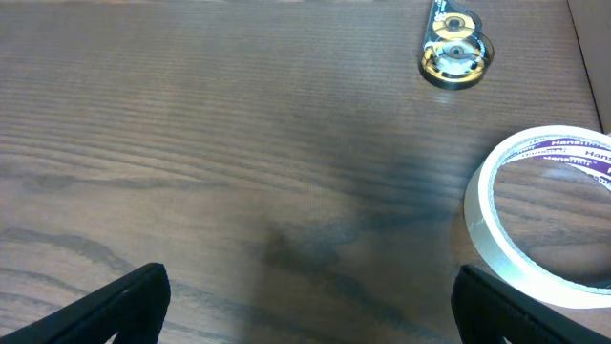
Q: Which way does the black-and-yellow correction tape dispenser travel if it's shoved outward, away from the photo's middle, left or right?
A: right
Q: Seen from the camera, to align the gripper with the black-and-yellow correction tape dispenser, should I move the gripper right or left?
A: right
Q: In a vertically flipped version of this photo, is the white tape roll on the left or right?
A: right
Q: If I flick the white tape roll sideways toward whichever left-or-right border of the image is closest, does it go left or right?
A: right
